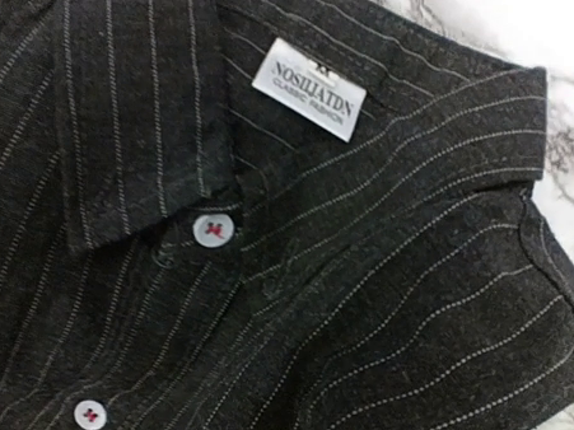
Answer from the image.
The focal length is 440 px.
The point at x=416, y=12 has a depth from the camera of 24.6 centimeters.
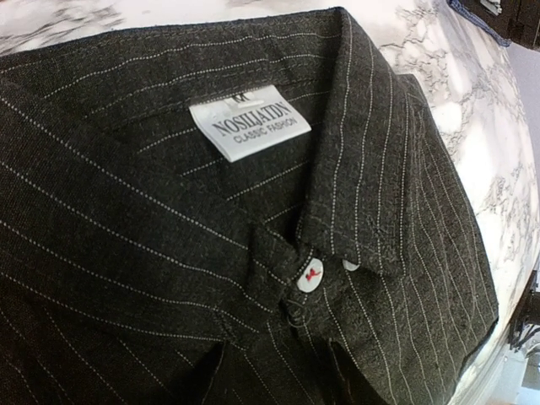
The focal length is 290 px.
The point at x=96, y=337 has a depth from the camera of 6.7 centimeters.
